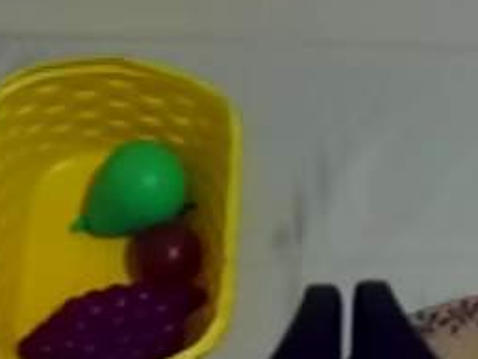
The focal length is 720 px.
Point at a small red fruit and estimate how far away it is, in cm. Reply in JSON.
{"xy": [167, 248], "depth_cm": 50.1}
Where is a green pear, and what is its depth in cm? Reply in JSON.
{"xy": [134, 189], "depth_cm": 51.7}
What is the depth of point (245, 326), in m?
0.525
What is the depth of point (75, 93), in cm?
52.8
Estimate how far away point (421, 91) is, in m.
0.696
